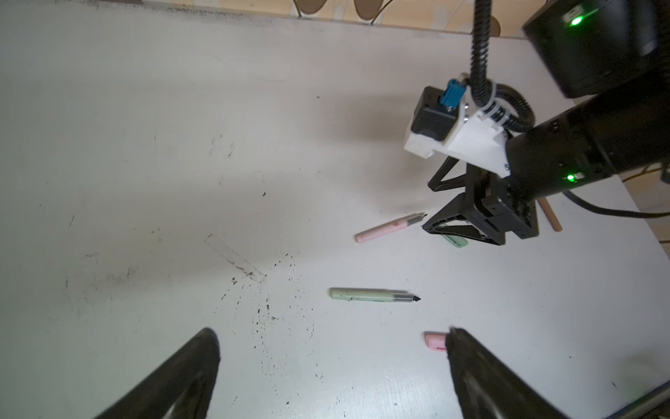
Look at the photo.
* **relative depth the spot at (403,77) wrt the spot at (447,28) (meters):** -0.11
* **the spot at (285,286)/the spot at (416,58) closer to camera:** spot at (285,286)
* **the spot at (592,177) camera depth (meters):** 0.17
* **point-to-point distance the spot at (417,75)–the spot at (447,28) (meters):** 0.21
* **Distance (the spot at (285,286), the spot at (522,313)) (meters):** 0.35
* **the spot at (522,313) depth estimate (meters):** 0.35
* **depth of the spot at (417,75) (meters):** 0.47
